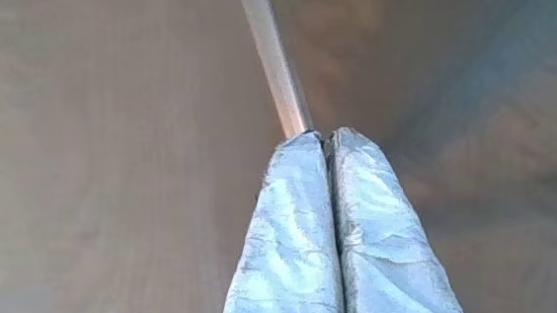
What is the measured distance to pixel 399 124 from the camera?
635 mm

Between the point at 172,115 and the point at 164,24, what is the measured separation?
0.091m

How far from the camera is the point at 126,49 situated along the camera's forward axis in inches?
24.21

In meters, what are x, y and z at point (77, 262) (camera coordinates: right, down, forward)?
(-0.179, 0.095, 0.567)

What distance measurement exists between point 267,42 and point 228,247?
20.3 cm

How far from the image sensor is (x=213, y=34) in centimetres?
63.1

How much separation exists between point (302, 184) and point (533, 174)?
1.897 feet

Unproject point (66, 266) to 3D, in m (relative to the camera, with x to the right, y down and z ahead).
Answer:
(-0.189, 0.098, 0.565)

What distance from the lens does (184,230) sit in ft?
1.921

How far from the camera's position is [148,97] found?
60.8cm

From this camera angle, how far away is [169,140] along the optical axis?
0.603m

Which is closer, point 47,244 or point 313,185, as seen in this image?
point 313,185

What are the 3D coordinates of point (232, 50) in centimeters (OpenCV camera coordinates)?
(-4.5, -10.2, 63.0)

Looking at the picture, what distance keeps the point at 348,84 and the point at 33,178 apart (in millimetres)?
309

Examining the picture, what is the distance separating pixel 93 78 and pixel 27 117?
70mm

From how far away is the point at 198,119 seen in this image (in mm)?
611

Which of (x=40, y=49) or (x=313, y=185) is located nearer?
(x=313, y=185)

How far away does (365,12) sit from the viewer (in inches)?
25.83

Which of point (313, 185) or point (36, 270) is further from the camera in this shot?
point (36, 270)

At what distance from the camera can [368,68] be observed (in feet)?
2.113

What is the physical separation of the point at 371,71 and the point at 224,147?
16.5cm
